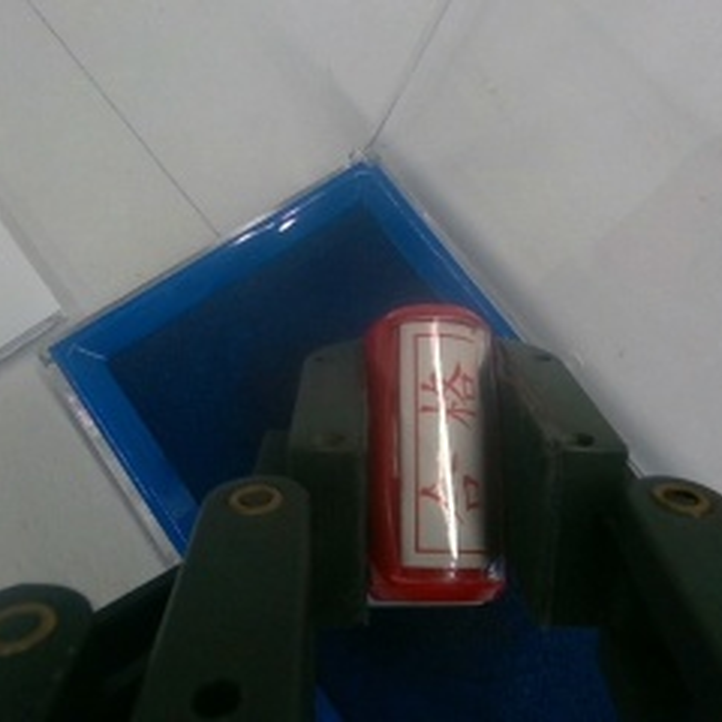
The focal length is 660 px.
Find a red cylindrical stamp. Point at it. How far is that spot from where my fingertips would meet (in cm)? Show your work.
Where the fingertips would meet: pixel (420, 398), depth ≈ 11.2 cm
Red cylindrical stamp: pixel (434, 515), depth ≈ 8.9 cm
Forward = object depth − fingertip depth = 8.9 − 11.2 = -2.3 cm
Right of the fingertips ≈ 0.0 cm
Down from the fingertips ≈ 1.5 cm
Distance = √(forward² + right² + down²) = √((-2.3)² + 0.0² + 1.5²) = 2.7 cm
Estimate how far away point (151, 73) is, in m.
0.175
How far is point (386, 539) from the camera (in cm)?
8.9
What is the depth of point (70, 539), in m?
0.137
